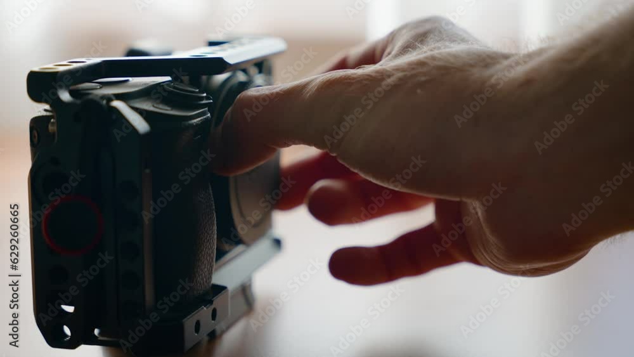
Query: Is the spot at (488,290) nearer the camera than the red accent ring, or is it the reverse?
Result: the red accent ring
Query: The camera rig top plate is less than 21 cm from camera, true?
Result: no
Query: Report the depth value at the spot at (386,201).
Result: ~52.3 cm
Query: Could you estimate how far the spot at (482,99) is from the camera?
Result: ~37.9 cm
